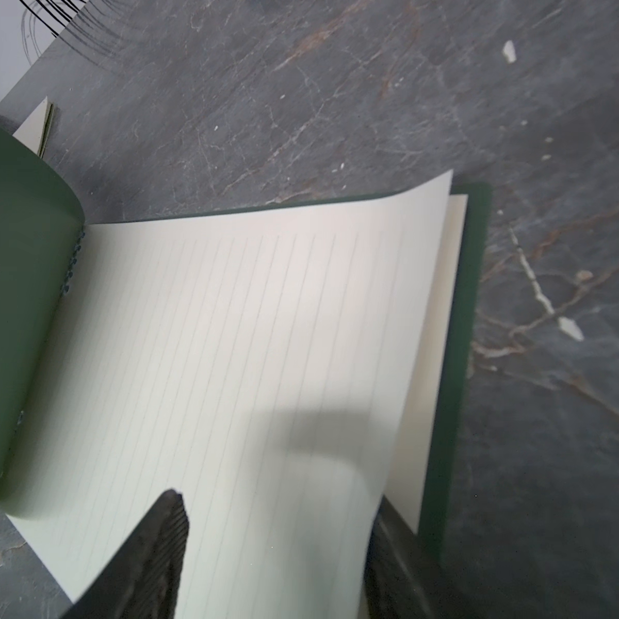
left-right and up-down from the gripper's centerline to the cream top page: Left by 2 cm, up by 0 cm
lens-to-cream top page distance: 14 cm
